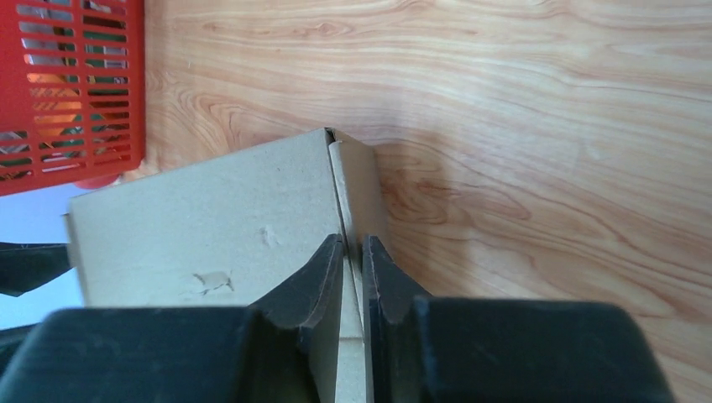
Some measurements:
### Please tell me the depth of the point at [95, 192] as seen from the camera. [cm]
The depth is 20.1 centimeters.

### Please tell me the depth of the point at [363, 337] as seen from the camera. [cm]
The depth is 14.4 centimeters.

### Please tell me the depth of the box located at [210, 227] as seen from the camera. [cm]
The depth is 17.1 centimeters.

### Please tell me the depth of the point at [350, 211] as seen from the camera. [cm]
The depth is 14.5 centimeters.

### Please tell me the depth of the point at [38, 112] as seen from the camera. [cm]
The depth is 37.8 centimeters.

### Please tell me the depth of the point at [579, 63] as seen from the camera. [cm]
The depth is 12.0 centimeters.

